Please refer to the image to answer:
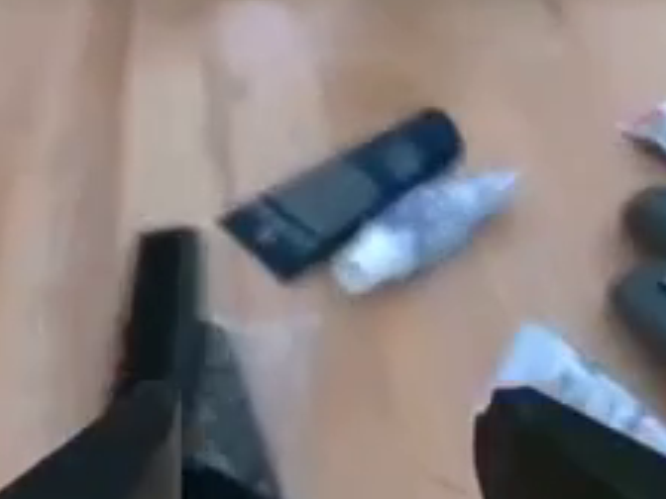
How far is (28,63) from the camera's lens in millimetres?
460

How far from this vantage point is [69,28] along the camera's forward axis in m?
0.489

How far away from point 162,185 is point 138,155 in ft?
0.079

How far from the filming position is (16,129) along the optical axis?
0.417 meters

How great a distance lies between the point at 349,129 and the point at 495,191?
82 millimetres

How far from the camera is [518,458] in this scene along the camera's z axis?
0.312ft

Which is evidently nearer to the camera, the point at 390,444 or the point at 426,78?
the point at 390,444

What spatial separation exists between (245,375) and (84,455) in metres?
0.241

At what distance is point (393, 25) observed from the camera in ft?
1.722

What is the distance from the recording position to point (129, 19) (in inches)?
19.83

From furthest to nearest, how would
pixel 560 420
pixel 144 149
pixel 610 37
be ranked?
pixel 610 37
pixel 144 149
pixel 560 420

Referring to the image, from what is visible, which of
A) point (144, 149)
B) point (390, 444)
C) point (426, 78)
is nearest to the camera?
point (390, 444)

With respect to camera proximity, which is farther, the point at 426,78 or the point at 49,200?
the point at 426,78

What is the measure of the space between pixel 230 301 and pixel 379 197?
72 mm

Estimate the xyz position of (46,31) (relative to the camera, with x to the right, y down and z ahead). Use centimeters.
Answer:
(-14.8, -11.2, 48.4)

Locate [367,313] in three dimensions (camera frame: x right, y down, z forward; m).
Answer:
(0.011, 0.023, 0.353)

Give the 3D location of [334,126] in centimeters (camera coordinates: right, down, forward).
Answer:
(-0.1, -5.6, 44.3)

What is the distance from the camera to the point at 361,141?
1.296 ft

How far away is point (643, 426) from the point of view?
29.7 cm

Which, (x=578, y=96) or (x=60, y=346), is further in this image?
(x=578, y=96)

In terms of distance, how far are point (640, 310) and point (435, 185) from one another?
0.292 feet

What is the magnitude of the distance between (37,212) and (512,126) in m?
0.222

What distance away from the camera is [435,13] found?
53.9 centimetres
